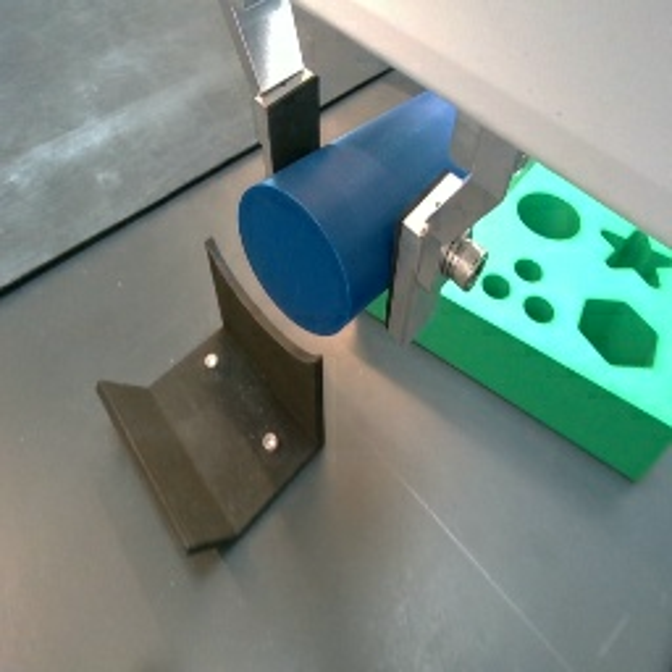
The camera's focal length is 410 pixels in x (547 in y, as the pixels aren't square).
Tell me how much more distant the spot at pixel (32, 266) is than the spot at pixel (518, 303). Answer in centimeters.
approximately 8.8 cm

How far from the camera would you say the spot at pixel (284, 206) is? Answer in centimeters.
approximately 12.4 cm

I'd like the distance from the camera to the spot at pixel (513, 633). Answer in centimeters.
approximately 23.1 cm

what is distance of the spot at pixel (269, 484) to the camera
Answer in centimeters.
approximately 27.2 cm

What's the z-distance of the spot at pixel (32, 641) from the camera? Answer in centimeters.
approximately 23.3 cm

